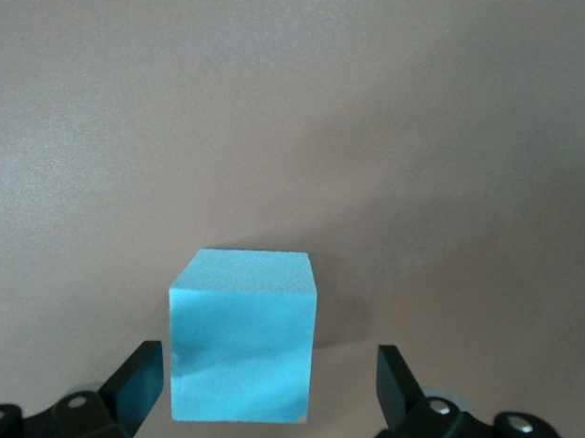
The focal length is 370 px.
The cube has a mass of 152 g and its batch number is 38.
**Estimate the camera's range to the point at (x=448, y=202).**
20.2cm

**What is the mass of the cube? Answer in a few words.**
152 g

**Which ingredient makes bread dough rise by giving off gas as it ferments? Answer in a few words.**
Yeast

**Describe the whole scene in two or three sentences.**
A light blue cube sits on a plain greyish surface. Two black gripper fingers reach in from the bottom corners, one on each side of the cube. Soft shadows fall across the surface to the right.

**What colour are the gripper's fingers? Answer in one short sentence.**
The gripper's fingers are black.

**Need the closer of the point at (x=350, y=351) and the block near (x=244, y=334) to the camera.**
The block near (x=244, y=334)

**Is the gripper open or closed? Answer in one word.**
Open

